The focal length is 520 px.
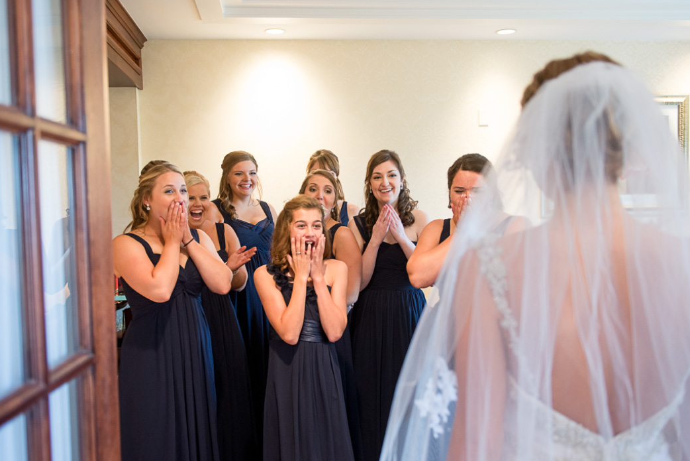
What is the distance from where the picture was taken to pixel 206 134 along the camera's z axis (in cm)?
387

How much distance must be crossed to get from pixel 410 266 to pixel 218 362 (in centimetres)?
95

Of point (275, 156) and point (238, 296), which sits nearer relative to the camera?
point (238, 296)

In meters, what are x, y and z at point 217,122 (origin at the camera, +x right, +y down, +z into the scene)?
(-0.95, -0.81, 3.86)

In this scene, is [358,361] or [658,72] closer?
[358,361]

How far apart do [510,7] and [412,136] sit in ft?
3.56

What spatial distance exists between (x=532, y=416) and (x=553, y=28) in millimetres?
3467

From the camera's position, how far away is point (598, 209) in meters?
0.92

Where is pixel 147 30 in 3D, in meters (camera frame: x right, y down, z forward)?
(-1.36, -1.38, 3.57)

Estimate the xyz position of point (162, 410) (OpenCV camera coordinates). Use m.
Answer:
(-0.64, 0.63, 1.78)

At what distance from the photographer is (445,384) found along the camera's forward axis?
1035 mm

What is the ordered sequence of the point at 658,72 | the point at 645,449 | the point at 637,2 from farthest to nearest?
1. the point at 658,72
2. the point at 637,2
3. the point at 645,449

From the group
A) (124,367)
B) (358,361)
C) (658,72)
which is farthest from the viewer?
(658,72)

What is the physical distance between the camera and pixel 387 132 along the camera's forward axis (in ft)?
13.1

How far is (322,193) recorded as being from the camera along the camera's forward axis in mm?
2564

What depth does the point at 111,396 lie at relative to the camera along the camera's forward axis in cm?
107

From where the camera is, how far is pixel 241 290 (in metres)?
2.57

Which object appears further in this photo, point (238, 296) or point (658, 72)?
point (658, 72)

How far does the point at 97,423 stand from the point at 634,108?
3.88 feet

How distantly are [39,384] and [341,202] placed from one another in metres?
2.16

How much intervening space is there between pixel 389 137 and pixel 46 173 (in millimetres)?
3263

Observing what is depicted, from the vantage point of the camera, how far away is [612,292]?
0.92m

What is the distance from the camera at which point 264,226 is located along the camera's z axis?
9.04 feet
